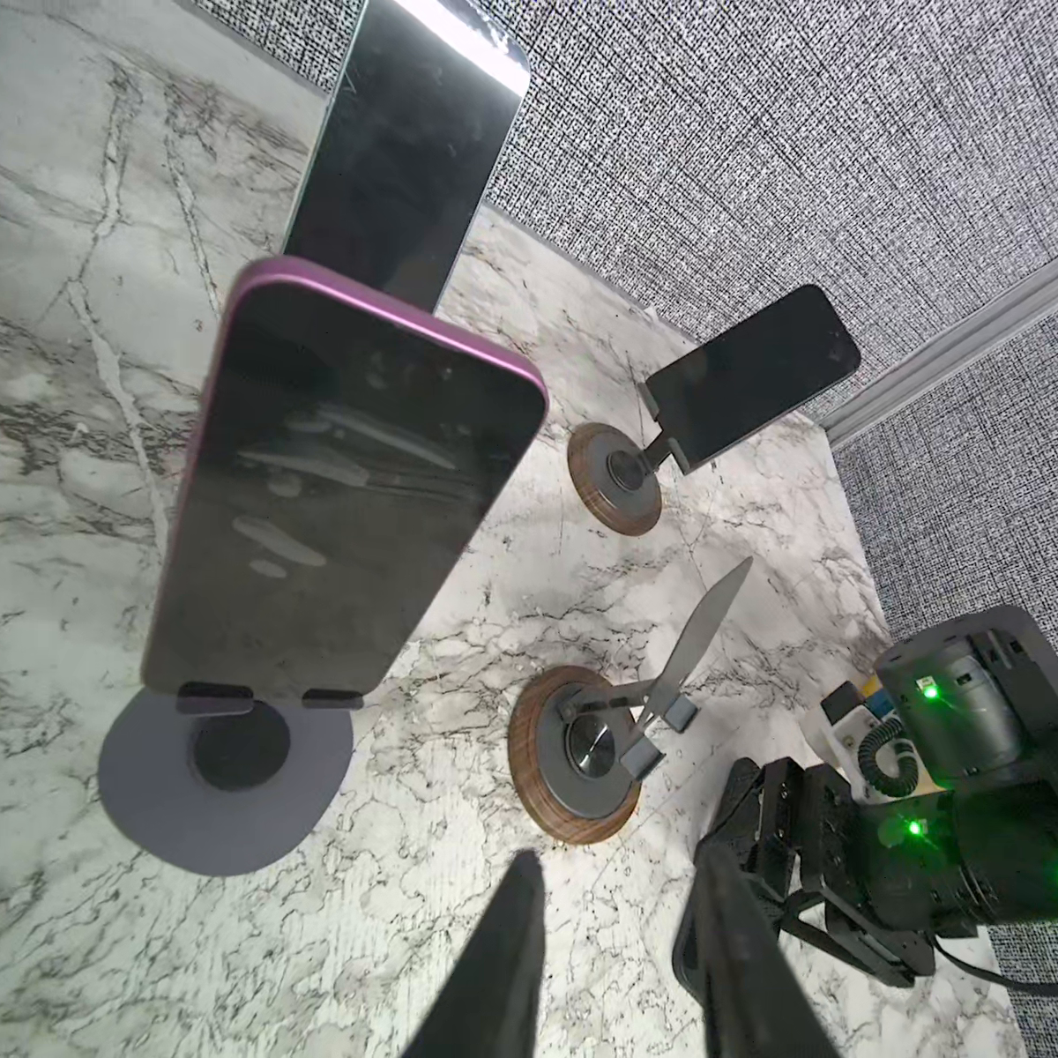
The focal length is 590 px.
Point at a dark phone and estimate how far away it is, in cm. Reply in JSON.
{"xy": [784, 354], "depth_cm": 41.2}
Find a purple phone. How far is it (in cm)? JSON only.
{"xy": [373, 416], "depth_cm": 13.5}
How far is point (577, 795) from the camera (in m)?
0.317
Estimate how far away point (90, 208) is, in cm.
28.2
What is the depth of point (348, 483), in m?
0.146
